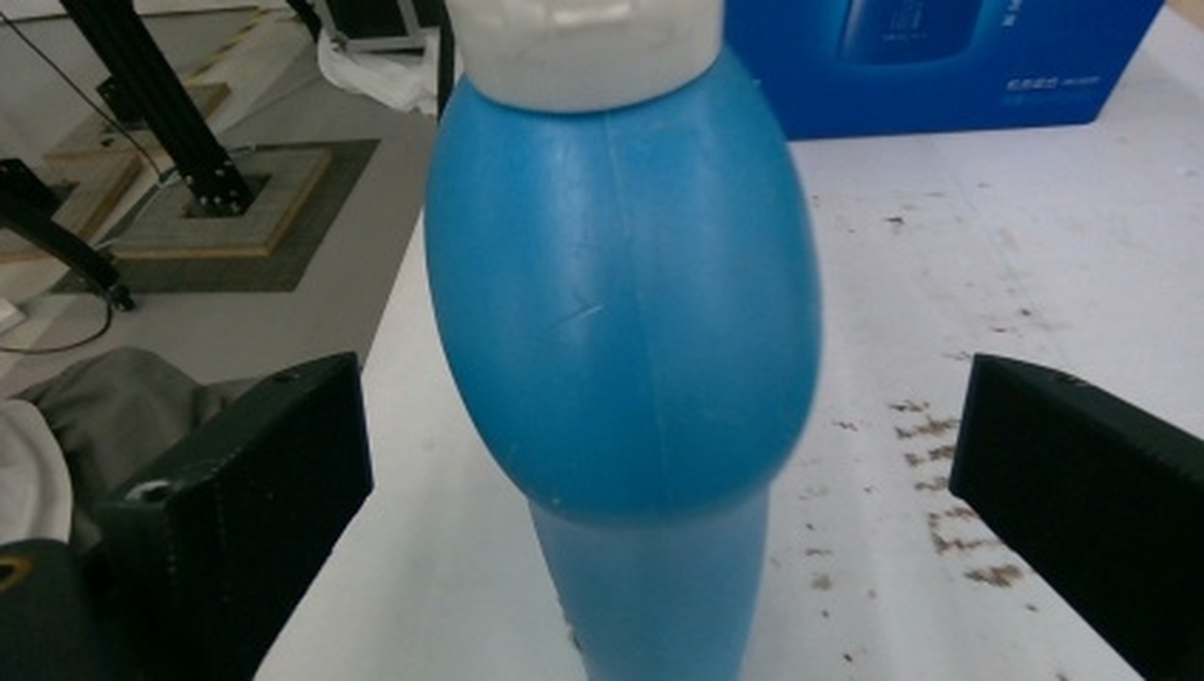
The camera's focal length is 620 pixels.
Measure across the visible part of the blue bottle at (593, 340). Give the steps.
Actual span ≈ 4.7 cm
Edge pixels: (441, 340), (819, 340)
Apparent span = 819 - 441 = 378 px
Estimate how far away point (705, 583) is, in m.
0.098
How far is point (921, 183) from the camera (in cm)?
33.1
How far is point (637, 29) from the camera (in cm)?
6.3
